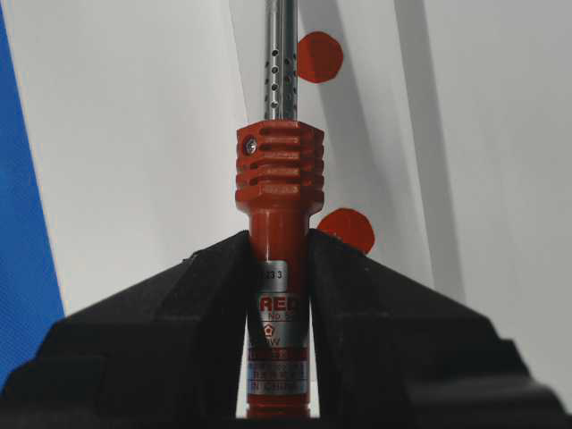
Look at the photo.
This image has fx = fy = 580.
Prompt: Point (304, 126) is how far from the camera? No need to be exact.
Response: 15 centimeters

Prompt: How far away does point (125, 180) sit from the point where this was shot? No need to be exact.
Response: 23 centimeters

Prompt: Please determine whether point (377, 69) is closer to the camera than point (329, 254).
Response: No

Prompt: Looking at this photo, what's the depth of point (546, 237)? No need to be exact.
Response: 22 centimeters

Prompt: Point (273, 103) vs point (117, 202): is the first one farther from the camera?
Response: No

Prompt: Report the point-to-point distance between point (546, 237) and point (304, 126). No need to be exact.
Response: 12 centimeters

